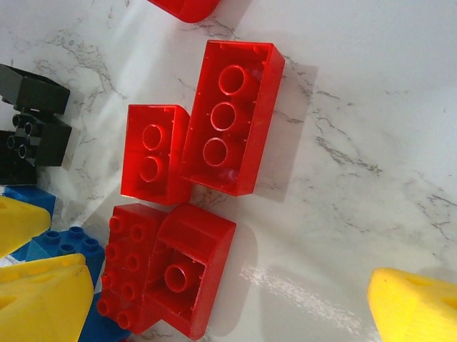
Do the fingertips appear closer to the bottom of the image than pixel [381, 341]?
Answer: No.
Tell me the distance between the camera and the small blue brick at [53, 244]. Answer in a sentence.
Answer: Measured from the camera, the small blue brick at [53, 244] is 170mm away.
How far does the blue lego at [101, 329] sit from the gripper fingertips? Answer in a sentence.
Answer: The Euclidean distance from the gripper fingertips to the blue lego at [101, 329] is 110mm.
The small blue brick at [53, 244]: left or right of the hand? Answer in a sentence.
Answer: Relative to the end effector, the small blue brick at [53, 244] falls on the left.
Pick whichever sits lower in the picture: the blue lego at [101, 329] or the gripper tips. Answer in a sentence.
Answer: The blue lego at [101, 329] is lower in the picture.
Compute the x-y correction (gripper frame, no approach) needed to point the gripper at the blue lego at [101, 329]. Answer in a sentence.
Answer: In the gripper frame, pointing the fingers straight at the blue lego at [101, 329] calls for a shift of 73mm left and 74mm down.
